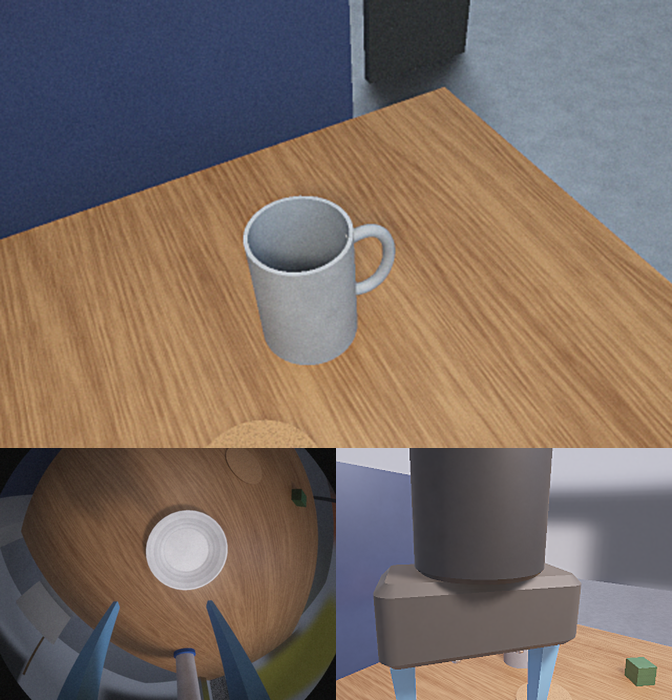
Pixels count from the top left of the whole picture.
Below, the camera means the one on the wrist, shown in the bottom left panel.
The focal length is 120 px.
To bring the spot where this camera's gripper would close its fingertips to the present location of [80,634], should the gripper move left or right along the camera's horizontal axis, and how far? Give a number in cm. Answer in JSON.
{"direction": "left", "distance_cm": 177.2}

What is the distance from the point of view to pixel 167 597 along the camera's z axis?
0.860 feet

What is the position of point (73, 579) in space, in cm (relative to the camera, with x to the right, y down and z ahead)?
(-25.5, 1.4, 23.8)

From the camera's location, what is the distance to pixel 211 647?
15.38 inches

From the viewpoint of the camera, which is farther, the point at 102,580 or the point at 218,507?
the point at 102,580

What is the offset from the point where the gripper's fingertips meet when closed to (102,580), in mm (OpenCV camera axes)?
(-147, -10, 150)

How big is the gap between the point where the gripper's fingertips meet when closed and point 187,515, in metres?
0.146

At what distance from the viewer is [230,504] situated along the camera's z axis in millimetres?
171

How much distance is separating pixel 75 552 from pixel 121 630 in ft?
0.888

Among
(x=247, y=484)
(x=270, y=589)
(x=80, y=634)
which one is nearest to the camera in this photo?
(x=247, y=484)

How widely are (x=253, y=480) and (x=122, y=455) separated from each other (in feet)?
0.885

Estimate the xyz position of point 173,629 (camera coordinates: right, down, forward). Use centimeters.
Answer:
(1.5, 16.7, 31.8)

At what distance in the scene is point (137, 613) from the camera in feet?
0.937

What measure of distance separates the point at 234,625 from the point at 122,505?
18.15 inches

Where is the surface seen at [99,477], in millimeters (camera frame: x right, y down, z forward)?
(-134, -187, 140)

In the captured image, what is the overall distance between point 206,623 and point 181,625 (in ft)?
0.246

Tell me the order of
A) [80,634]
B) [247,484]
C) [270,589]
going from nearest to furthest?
[247,484] < [270,589] < [80,634]

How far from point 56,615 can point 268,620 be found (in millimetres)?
2431

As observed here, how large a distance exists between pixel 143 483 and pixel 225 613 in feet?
1.222

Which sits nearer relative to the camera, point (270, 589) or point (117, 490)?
point (117, 490)

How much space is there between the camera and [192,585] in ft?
0.739

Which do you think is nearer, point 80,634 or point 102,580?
point 102,580

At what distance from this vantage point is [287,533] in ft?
0.602

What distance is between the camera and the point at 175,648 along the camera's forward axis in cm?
37.5

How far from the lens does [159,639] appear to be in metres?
0.344

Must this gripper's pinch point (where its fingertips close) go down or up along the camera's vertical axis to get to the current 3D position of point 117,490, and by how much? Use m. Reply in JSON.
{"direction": "up", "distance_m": 0.178}

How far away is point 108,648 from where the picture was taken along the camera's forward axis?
1789 millimetres
